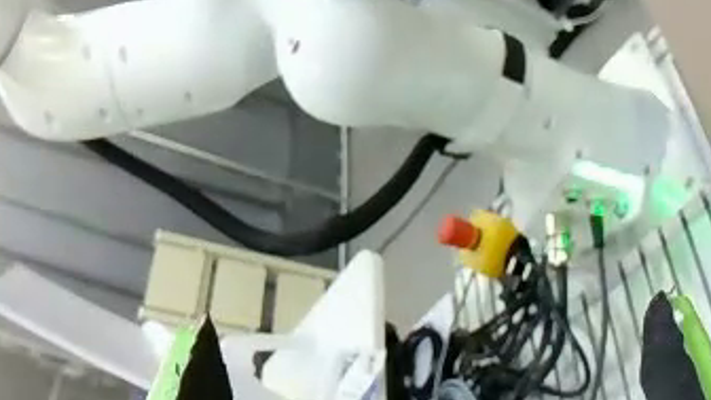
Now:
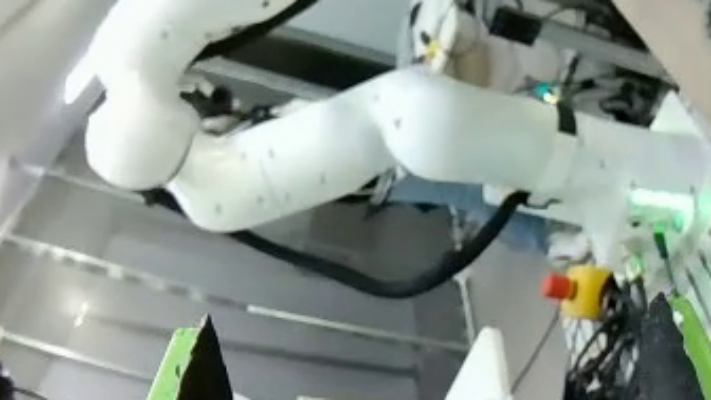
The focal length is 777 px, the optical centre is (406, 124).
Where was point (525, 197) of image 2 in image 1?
[443, 144]
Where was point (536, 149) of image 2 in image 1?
[470, 94]
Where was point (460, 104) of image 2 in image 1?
[382, 28]
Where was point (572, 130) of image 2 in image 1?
[519, 75]
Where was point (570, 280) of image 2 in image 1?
[474, 227]
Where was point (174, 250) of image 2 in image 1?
hidden
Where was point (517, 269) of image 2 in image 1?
hidden
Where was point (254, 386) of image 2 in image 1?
[115, 209]
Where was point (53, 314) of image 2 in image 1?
out of view
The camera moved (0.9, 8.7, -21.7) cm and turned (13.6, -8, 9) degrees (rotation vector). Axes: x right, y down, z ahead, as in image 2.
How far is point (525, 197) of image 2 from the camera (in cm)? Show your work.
Same point in image 1: (443, 144)
Lens distortion: small
With the camera's turn undone = (443, 144) rotated by (-13.6, 8, -9) degrees = (574, 319)
Shift in y = 319 − 197 = 122 px
Pixels from centre = 319 − 124 = 195 px
Depth = (focal length × move down − pixels from centre × move ahead) / shift = (777 × 8.7 − 195 × (-21.7)) / 122 = (6759.9 − (-4231.5)) / 122 = 10991.4 / 122 = 90.1 cm
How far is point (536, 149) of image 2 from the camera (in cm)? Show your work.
Same point in image 1: (470, 94)
Lens distortion: small
With the camera's turn undone = (470, 94) rotated by (-13.6, 8, -9) degrees = (593, 262)
Shift in y = 262 − 149 = 113 px
Pixels from centre = 262 − 124 = 138 px
Depth = (focal length × move down − pixels from centre × move ahead) / shift = (777 × 8.7 − 138 × (-21.7)) / 113 = (6759.9 − (-2994.6)) / 113 = 9754.5 / 113 = 86.3 cm
